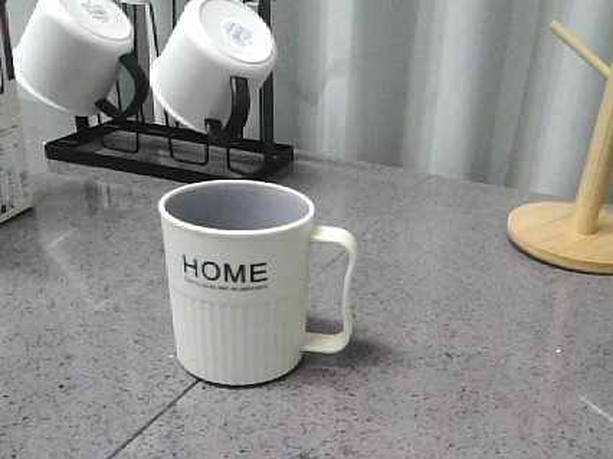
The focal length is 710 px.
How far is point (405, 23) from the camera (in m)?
0.768
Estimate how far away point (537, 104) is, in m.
0.759
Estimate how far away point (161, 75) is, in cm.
62.9
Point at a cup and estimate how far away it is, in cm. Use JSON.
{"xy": [239, 236], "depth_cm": 34.9}
